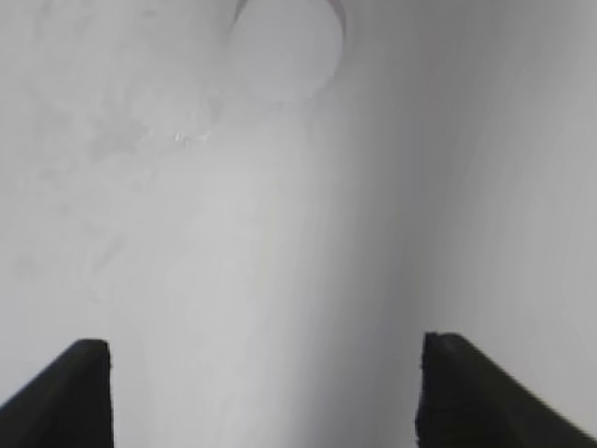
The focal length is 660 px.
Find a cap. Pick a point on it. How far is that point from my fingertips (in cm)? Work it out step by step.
Where the fingertips would meet: at (267, 385), depth ≈ 12.1 cm
Cap: at (289, 43), depth ≈ 23.0 cm
Forward = object depth - fingertip depth = 23.0 - 12.1 = 10.9 cm
Right of the fingertips ≈ 0.7 cm
Down from the fingertips ≈ -9.7 cm
Straight-line distance = √(forward² + right² + down²) = √(10.9² + 0.7² + (-9.7)²) = 14.6 cm
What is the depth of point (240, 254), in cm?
26.2
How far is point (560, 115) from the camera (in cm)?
23.4
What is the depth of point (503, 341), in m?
0.270
